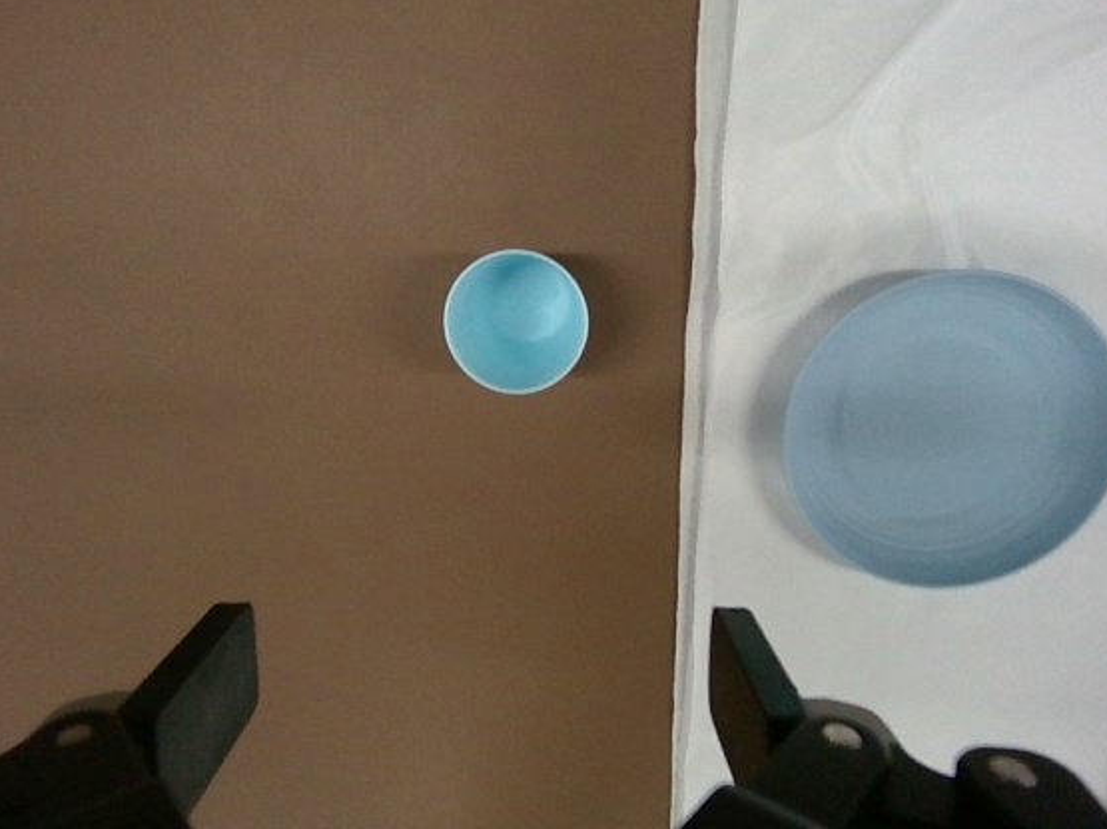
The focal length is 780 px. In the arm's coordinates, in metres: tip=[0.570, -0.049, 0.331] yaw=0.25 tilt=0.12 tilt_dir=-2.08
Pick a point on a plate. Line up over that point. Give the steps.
Plate: pixel (956, 415)
Going straight down, the gripper lands at: (552, 390)
Error right in the image ≈ 0.243 m
Error up in the image ≈ -0.030 m
Image right, in the arm's axes = (cos(yaw), sin(yaw)) = (cos(0.25), sin(0.25)) = (0.969, 0.247)
Image up, in the arm's axes = (-sin(yaw), cos(yaw)) = (-0.247, 0.969)
Move = error right · image right + error up · image up = 0.243 · (0.969, 0.247) + (-0.030) · (-0.247, 0.969) = (0.243, 0.031) m
New position = tip + move = (0.570, -0.049) + (0.243, 0.031) = (0.813, -0.018) m
Distance to move = √(0.243² + 0.031²) = 0.245 m
Lined up to begin with (within 0.02 m)? 0.245 ≥ 0.02, so no
